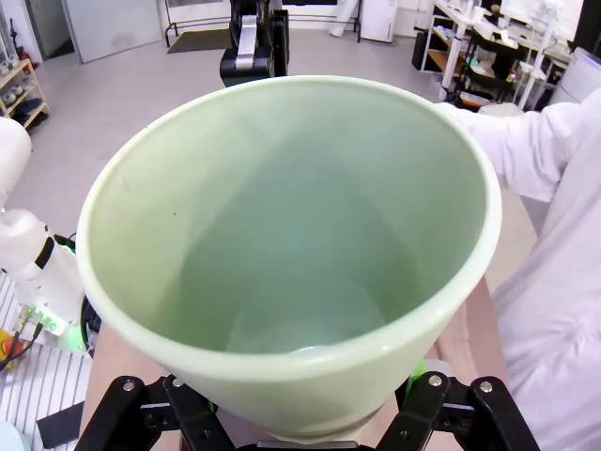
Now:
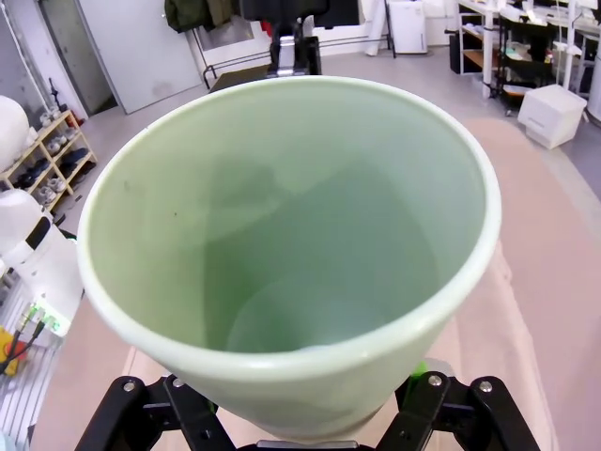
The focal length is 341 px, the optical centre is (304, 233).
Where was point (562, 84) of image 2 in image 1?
[518, 101]
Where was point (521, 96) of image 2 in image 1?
[476, 107]
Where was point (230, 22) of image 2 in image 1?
out of view
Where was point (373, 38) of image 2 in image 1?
[341, 19]
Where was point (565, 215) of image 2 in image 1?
[478, 293]
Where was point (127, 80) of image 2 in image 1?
[88, 29]
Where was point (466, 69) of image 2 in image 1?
[426, 67]
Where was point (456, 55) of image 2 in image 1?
[420, 53]
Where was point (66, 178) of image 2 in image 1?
hidden
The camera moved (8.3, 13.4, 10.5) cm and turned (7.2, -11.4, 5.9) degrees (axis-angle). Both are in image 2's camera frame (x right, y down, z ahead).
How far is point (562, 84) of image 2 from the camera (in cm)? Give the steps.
Same point in image 1: (518, 101)
Lens distortion: too large to triangulate
Depth by eye ~ 178.8 cm
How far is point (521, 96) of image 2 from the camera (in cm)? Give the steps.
Same point in image 1: (476, 107)
Lens distortion: too large to triangulate
Depth by eye ~ 197.6 cm
